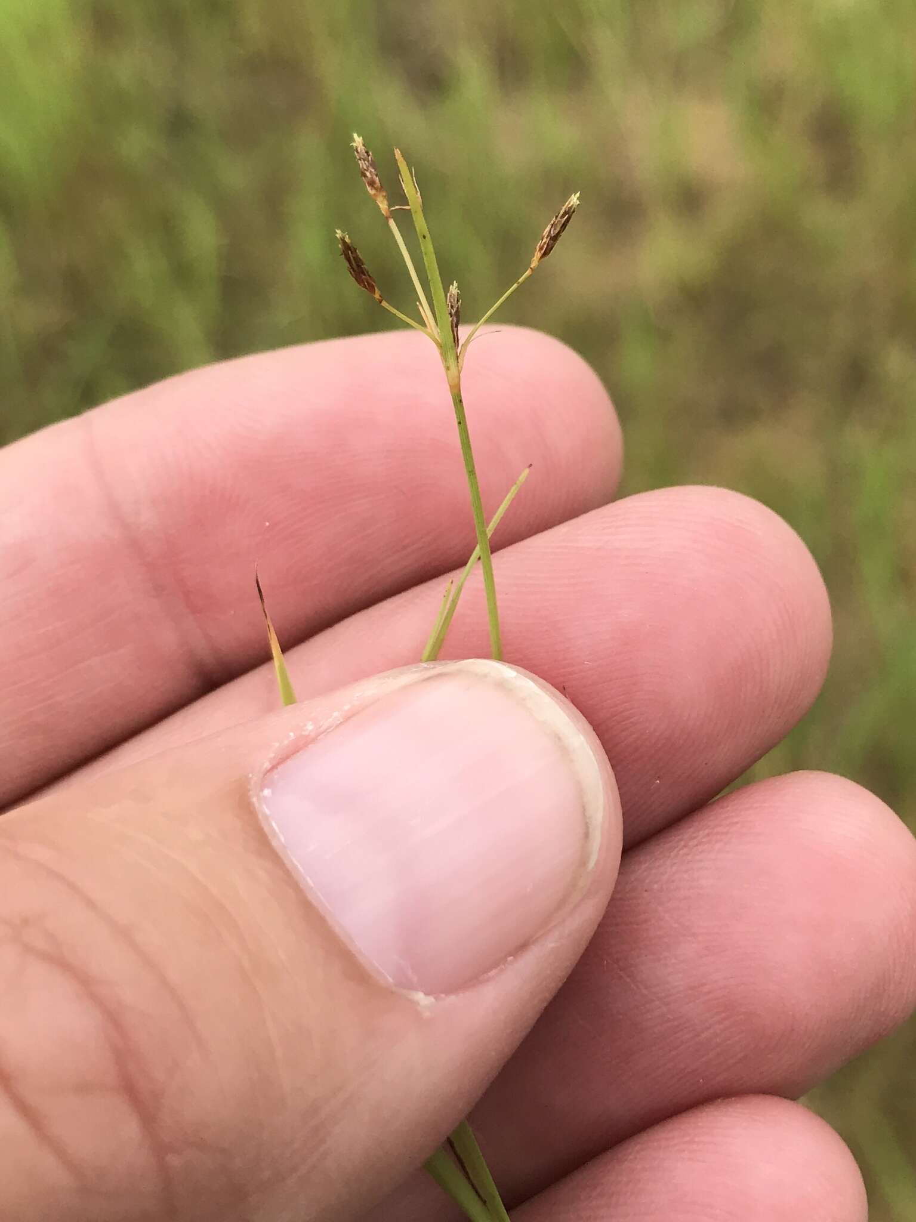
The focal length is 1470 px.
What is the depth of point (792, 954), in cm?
11.4
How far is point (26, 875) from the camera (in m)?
0.09
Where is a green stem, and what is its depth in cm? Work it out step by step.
Position in the image: (457, 398)
Edges: (398, 149), (501, 655)
Apparent span = √((501 − 398)² + (655 − 149)²) = 516 px
True span ≈ 3.0 cm
Depth = focal length × true span ÷ apparent span = 1470 × 3.0 ÷ 516 = 8.5 cm
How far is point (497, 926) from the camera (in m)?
0.09
